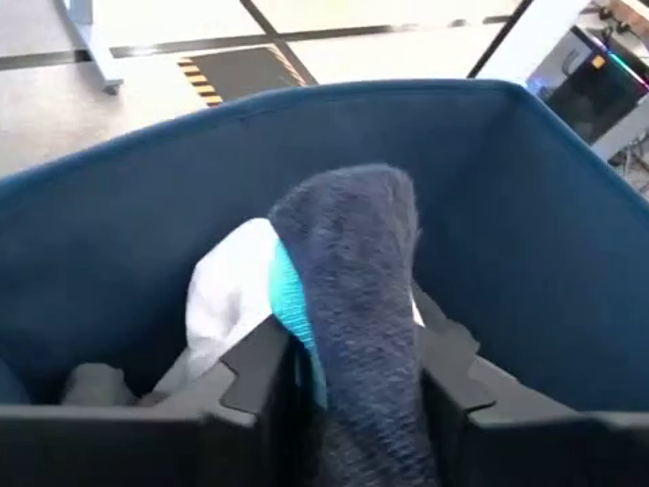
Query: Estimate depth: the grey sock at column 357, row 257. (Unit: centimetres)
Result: The camera is 8.7 centimetres from the grey sock at column 357, row 257.
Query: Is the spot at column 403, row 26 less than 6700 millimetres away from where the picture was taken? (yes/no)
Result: yes
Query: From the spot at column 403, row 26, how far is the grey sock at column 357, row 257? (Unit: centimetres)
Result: About 295.7 centimetres apart.
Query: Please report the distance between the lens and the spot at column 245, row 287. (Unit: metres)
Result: 0.249 metres, roughly.
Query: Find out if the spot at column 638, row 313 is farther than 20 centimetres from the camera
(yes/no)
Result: yes
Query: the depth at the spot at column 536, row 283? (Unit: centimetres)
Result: About 36.2 centimetres from the camera.
